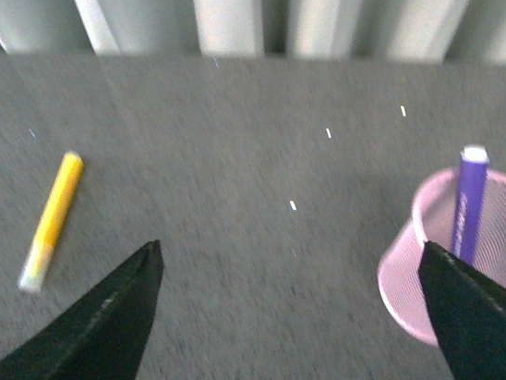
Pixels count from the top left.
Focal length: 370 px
> find the forward offset of the purple pen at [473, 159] from the fingertips along the gripper's axis
In cm, please. Tell me briefly.
Approximately 11.1 cm.
> How much lateral travel brings the tool tip in line with the purple pen? In cm, please. Tell me briefly.
11.9 cm right, roughly.
> In this wrist-cam shot, is the yellow marker on the left or the right side of the fingers? Tell me briefly.
Looks like left.
> how far do the fingers have to go forward to get to the yellow marker
In cm, please. Tell me briefly.
17.2 cm.
